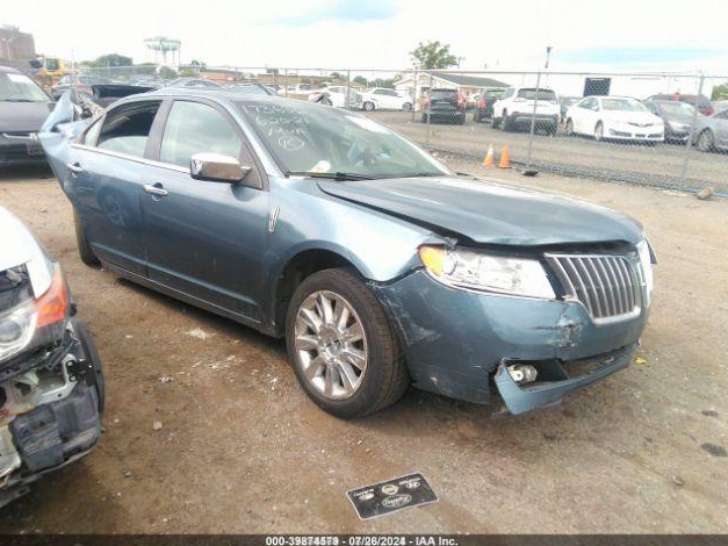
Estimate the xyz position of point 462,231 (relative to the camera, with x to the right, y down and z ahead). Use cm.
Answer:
(44, -18, 265)

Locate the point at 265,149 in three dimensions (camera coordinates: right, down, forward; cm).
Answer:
(-58, -72, 349)

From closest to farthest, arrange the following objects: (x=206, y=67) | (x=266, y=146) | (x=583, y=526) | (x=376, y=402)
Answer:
(x=583, y=526) → (x=376, y=402) → (x=266, y=146) → (x=206, y=67)

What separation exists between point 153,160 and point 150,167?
6cm

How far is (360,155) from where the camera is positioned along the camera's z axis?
386 cm

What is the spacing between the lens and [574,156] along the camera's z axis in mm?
13304

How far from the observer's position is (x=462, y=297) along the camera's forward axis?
258 centimetres

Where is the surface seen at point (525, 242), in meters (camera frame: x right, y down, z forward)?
(0.71, -0.14, 2.64)

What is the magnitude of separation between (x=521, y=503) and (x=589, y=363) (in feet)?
2.36

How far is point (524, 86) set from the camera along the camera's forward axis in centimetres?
1667

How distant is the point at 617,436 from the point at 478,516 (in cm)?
104

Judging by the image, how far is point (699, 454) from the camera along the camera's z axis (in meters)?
2.97

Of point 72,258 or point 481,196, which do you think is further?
point 72,258

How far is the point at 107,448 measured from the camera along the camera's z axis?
2.85 meters

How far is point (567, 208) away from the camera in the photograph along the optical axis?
3.18 m

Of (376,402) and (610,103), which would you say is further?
(610,103)

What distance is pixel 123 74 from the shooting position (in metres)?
26.9

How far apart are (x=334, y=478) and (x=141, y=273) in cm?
238

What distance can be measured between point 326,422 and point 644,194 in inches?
340

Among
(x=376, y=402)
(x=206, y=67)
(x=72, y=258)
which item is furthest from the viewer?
(x=206, y=67)

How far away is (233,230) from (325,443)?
52.6 inches

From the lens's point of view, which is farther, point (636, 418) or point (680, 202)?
point (680, 202)

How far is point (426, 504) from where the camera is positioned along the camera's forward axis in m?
2.54
